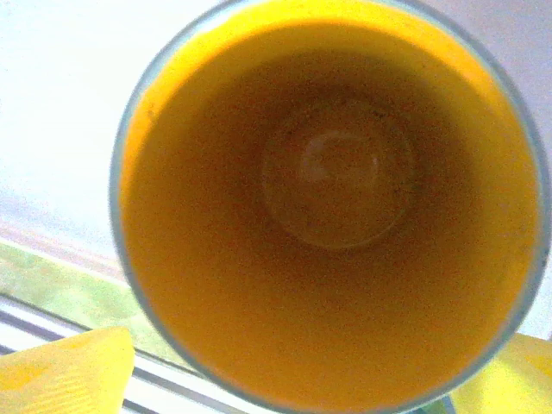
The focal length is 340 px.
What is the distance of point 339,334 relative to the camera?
87 mm

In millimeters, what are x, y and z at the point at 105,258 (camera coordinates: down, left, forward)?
(32, 110, 212)

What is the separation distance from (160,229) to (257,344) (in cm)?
3.6

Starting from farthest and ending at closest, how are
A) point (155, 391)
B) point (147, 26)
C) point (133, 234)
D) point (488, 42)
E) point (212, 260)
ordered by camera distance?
point (155, 391) → point (147, 26) → point (488, 42) → point (212, 260) → point (133, 234)

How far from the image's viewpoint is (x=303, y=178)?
0.524 ft

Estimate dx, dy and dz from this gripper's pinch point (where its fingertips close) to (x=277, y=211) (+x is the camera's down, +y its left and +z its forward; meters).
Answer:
(-0.034, 0.002, 0.070)

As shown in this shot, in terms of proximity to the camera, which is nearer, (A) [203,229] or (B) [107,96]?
(A) [203,229]

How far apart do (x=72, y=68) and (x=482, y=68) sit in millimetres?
216

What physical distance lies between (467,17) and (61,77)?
218 mm

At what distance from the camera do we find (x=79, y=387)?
0.071m

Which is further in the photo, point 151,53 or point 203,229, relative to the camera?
point 151,53

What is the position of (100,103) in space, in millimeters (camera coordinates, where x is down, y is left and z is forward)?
(-61, 104, 195)

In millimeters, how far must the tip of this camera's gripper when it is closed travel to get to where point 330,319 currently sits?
14

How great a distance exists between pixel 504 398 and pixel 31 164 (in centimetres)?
26.0

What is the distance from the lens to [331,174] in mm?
156

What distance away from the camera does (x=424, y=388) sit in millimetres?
63

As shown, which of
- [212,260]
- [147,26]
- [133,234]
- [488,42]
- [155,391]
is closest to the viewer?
[133,234]

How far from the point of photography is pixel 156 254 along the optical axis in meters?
0.079

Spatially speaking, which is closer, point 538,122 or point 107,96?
point 538,122

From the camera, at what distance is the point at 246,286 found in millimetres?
98

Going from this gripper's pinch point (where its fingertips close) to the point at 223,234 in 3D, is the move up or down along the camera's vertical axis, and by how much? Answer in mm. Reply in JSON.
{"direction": "up", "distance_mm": 28}

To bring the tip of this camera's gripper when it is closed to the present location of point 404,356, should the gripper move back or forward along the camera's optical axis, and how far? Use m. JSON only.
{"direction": "back", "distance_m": 0.020}

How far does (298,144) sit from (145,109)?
0.104 meters

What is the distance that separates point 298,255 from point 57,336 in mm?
211

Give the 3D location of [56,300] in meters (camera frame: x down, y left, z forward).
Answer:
(0.066, 0.157, 0.235)

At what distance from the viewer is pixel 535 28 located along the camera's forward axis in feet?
0.465

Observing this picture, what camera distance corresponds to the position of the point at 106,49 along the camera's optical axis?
7.38 inches
